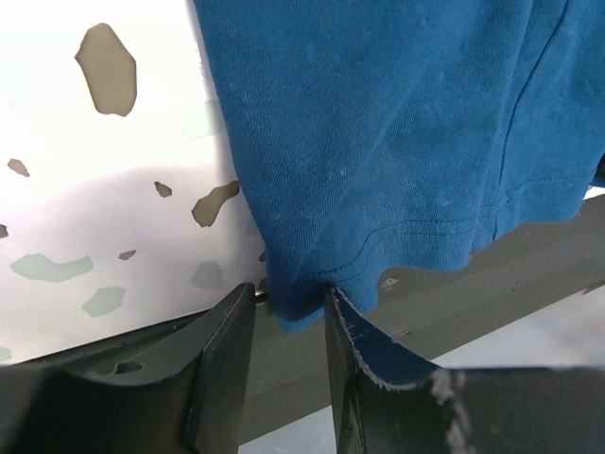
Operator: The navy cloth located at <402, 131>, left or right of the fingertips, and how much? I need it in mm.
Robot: Right: 41 mm
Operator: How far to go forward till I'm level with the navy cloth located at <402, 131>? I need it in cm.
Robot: 3.0 cm
